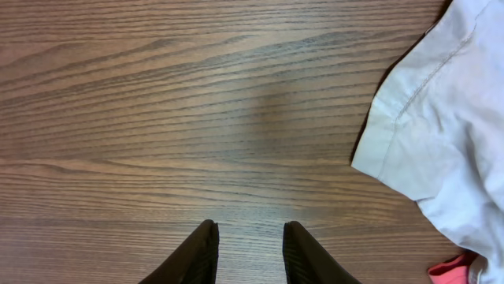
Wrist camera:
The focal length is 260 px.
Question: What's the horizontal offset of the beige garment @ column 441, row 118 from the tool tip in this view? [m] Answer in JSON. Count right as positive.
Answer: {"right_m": 0.161}

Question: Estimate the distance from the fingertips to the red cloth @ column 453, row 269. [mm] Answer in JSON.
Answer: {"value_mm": 285}

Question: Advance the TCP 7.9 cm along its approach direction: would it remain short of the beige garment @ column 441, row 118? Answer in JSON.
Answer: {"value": true}

